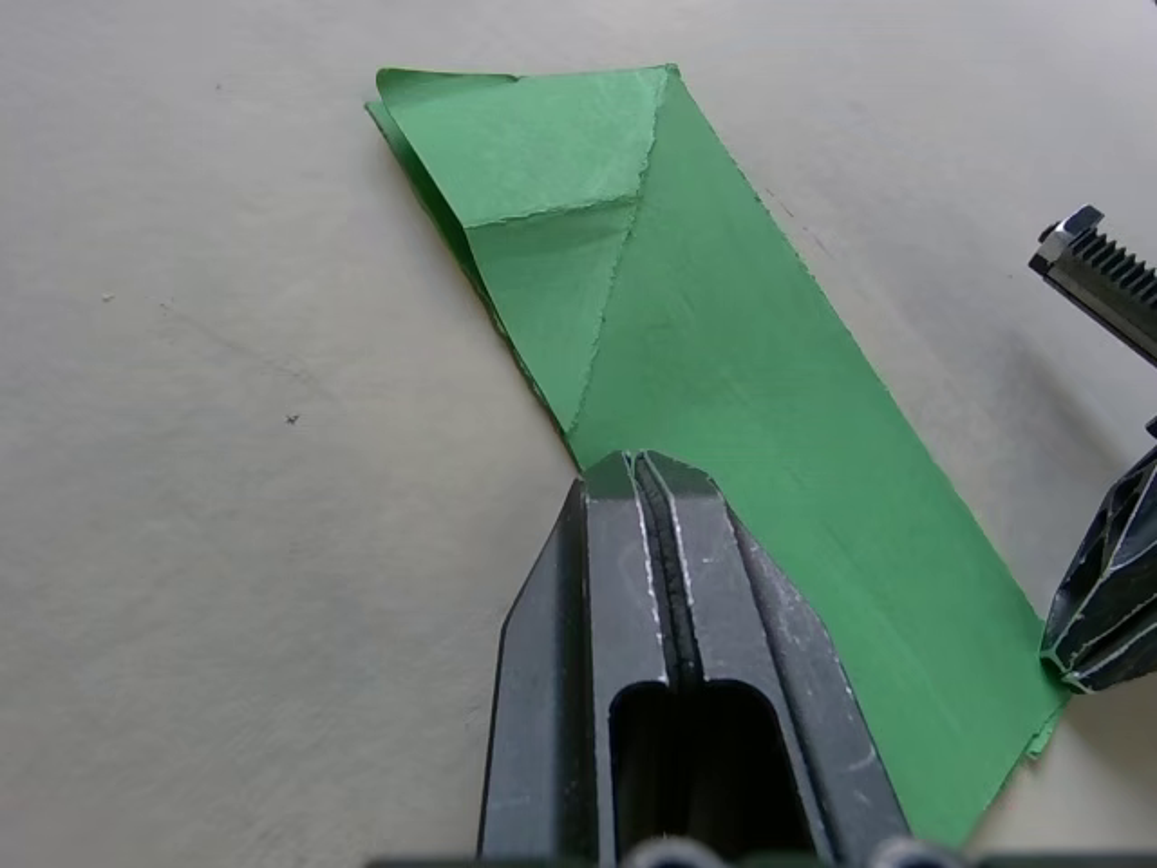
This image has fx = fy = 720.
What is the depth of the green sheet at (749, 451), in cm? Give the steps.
True size ≈ 14.2 cm
Opposite edges: (502, 76), (984, 807)
Size in the image = sqrt((984 - 502)^2 + (807 - 76)^2) = 876 px
Depth = focal length * true size / size in the image = 720 * 14.2 / 876 = 11.7 cm
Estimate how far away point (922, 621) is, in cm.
11.5
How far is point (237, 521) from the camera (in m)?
0.08
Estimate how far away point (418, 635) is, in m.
0.09
